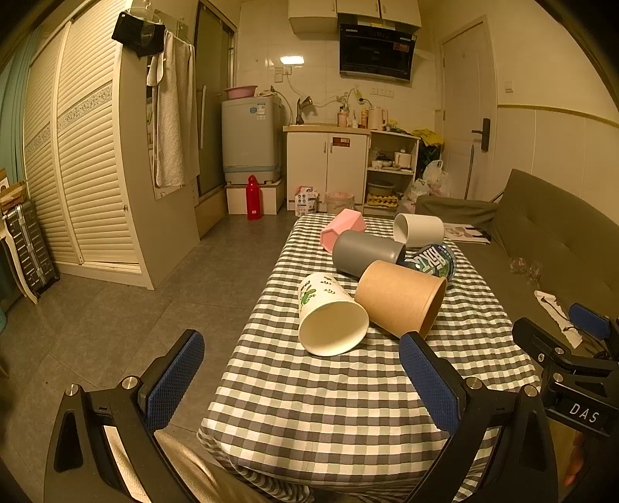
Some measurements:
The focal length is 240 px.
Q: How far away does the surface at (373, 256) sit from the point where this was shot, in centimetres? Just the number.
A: 32
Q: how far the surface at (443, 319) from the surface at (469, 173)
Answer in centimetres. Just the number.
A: 143
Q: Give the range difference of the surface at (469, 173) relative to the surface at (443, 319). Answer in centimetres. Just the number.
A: 89
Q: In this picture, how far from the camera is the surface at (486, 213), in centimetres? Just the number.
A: 104
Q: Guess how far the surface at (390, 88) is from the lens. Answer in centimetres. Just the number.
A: 175
